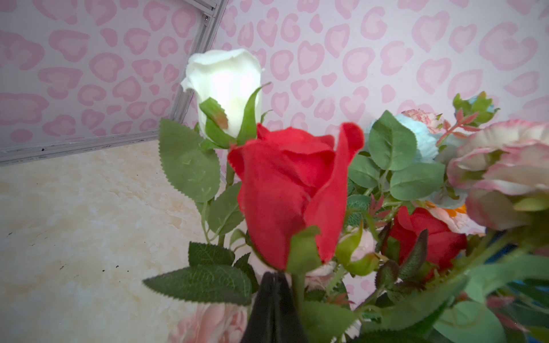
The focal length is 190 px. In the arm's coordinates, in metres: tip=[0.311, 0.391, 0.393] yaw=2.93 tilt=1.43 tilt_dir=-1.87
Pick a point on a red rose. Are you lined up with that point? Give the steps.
Red rose: at (447, 242)
Going straight down, the gripper lands at: (270, 281)
Gap right in the image ≈ 0.130 m
Gap up in the image ≈ 0.039 m
Image right, in the arm's axes = (cos(yaw), sin(yaw)) = (cos(2.93), sin(2.93)) = (-0.978, 0.210)
Image up, in the arm's axes = (-sin(yaw), cos(yaw)) = (-0.210, -0.978)
Move = gap right × image right + gap up × image up = 0.130 × (-0.978, 0.210) + 0.039 × (-0.210, -0.978) = (-0.135, -0.011) m
New position = tip + move = (0.311, 0.391) + (-0.135, -0.011) = (0.176, 0.380) m
Distance to move = √((-0.135)² + (-0.011)²) = 0.135 m
Lined up (within 0.02 m)? 0.135 ≥ 0.02, so no
